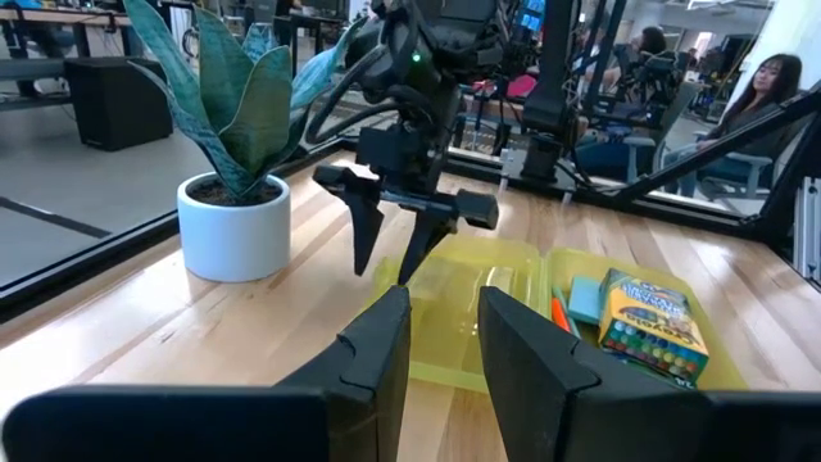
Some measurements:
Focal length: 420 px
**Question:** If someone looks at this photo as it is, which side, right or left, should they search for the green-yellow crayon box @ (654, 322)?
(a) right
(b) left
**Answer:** a

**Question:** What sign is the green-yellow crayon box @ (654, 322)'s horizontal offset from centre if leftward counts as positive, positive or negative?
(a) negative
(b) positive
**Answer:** a

